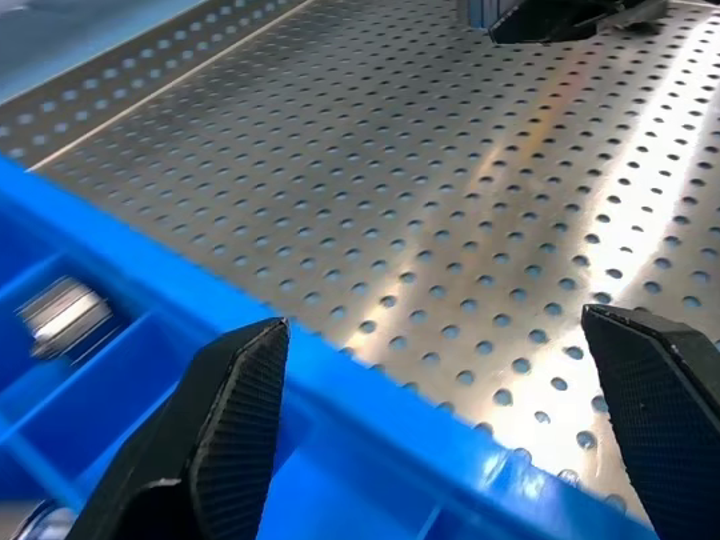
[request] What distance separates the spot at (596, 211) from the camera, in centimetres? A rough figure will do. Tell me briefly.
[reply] Measured from the camera, the spot at (596, 211) is 26 centimetres away.
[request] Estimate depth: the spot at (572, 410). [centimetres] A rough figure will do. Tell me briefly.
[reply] The camera sees the spot at (572, 410) at a depth of 20 centimetres.
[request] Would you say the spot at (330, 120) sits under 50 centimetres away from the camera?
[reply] yep
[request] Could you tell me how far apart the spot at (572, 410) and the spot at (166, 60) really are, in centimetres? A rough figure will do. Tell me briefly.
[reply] Going straight from the spot at (572, 410) to the spot at (166, 60) covers 38 centimetres.
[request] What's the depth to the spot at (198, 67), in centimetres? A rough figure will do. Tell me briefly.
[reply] The camera is separated from the spot at (198, 67) by 43 centimetres.
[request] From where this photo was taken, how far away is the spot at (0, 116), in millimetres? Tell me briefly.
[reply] Seen from the camera, the spot at (0, 116) lies at a depth of 338 millimetres.
